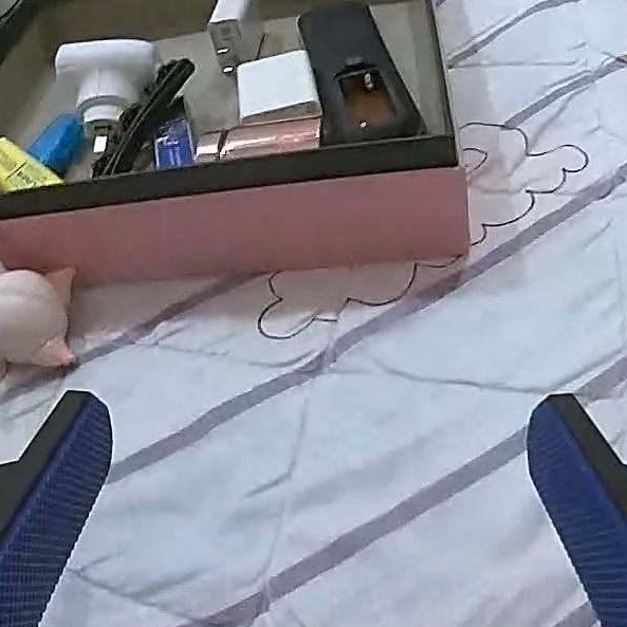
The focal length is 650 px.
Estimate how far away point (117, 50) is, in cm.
33.3
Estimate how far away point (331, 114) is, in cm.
31.3
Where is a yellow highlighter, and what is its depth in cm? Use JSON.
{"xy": [13, 170], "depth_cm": 31.3}
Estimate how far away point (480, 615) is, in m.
0.160
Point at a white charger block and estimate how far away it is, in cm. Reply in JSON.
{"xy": [277, 89], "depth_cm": 31.8}
